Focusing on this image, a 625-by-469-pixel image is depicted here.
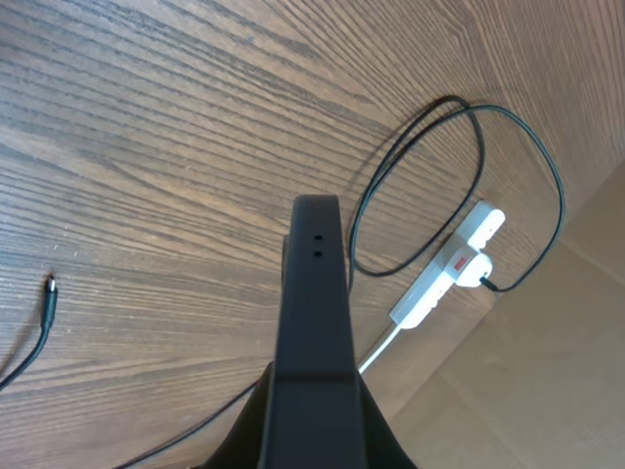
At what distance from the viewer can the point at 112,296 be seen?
30.4 centimetres

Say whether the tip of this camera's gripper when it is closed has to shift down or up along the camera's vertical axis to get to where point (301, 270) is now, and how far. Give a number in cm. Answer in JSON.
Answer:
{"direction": "up", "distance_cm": 2.6}

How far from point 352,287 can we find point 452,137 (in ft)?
0.65

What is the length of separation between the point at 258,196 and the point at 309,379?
0.26 metres

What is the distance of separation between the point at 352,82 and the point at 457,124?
6.22 inches

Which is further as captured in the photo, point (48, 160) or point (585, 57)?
point (585, 57)

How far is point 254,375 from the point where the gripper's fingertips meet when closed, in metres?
0.42

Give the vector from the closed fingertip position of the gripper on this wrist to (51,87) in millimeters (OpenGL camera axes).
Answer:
(-128, 105, -111)

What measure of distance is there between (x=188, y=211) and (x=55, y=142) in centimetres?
9.5

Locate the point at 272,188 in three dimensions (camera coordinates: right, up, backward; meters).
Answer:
(-0.031, 0.036, -0.328)

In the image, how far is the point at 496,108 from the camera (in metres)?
0.43

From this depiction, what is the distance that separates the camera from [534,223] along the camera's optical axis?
724 millimetres

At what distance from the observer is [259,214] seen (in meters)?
0.34

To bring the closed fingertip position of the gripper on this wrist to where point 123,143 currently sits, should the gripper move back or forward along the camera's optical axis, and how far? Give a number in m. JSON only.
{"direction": "forward", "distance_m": 0.147}

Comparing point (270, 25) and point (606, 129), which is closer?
point (270, 25)

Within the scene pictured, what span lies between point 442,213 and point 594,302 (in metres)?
0.48

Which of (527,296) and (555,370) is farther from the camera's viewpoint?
(527,296)

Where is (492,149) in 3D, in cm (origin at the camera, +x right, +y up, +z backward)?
(20.9, 9.9, -48.6)

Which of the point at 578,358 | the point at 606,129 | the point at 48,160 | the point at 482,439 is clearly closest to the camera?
the point at 48,160

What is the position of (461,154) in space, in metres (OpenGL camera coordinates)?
(0.161, 0.087, -0.455)

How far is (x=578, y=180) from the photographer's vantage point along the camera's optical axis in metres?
0.72

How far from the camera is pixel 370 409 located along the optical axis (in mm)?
75

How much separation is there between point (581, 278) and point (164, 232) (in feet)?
2.64

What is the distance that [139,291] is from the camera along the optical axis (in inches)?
12.47

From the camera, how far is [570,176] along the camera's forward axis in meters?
0.69

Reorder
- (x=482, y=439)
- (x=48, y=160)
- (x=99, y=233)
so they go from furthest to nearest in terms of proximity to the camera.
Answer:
(x=482, y=439), (x=99, y=233), (x=48, y=160)

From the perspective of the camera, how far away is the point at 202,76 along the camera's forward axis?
0.24 meters
